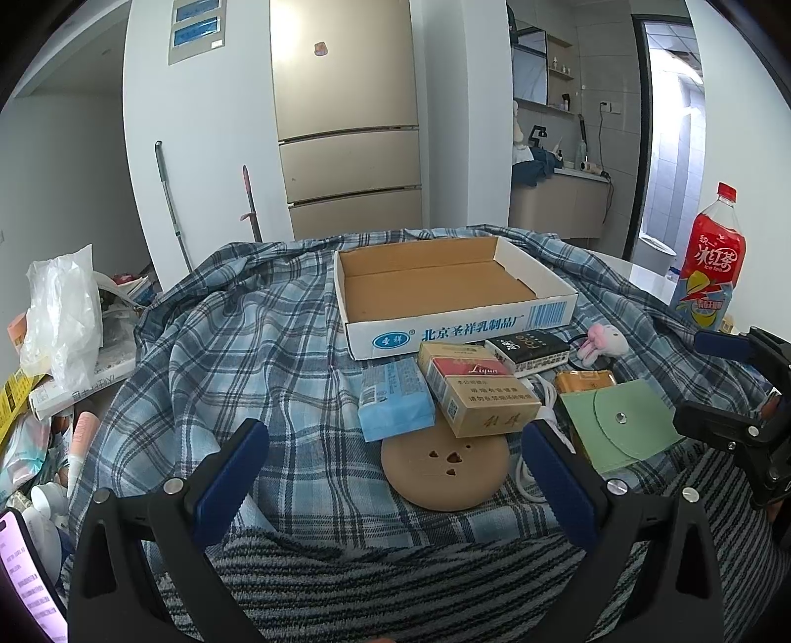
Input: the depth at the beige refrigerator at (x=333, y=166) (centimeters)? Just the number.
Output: 96.7
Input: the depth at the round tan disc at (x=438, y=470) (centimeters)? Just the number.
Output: 16.3
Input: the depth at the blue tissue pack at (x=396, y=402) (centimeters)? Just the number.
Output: 16.6
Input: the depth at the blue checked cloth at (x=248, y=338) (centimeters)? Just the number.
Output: 30.5
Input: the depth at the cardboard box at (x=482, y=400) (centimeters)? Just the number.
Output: 16.6
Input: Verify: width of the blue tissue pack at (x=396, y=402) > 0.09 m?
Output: nope
